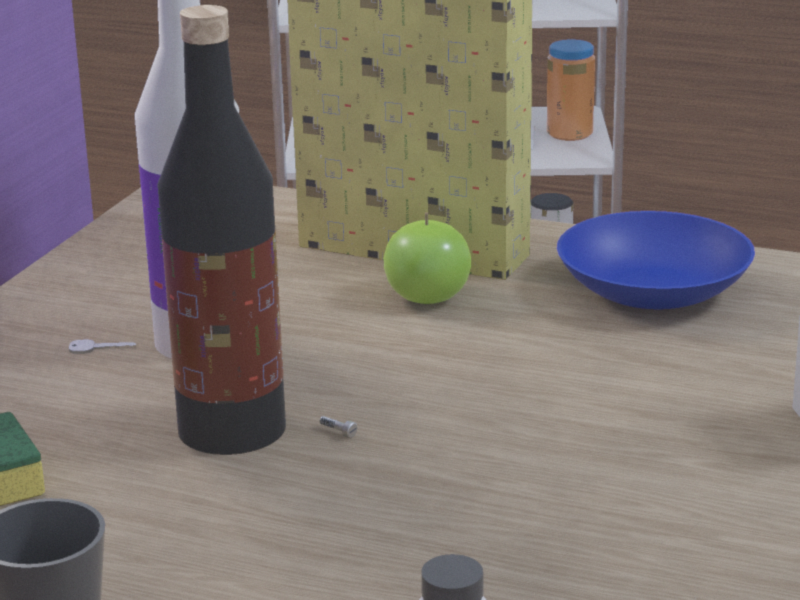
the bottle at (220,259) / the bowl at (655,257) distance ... 0.47 meters
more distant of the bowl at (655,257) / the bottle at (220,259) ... The bowl
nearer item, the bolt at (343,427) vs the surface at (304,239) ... The bolt at (343,427)
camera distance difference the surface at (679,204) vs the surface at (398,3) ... 1.96 meters
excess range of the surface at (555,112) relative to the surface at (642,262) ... 1.46 meters
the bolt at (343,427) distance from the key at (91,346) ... 0.25 meters
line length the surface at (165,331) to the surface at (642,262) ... 0.41 meters
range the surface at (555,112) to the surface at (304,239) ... 1.47 meters
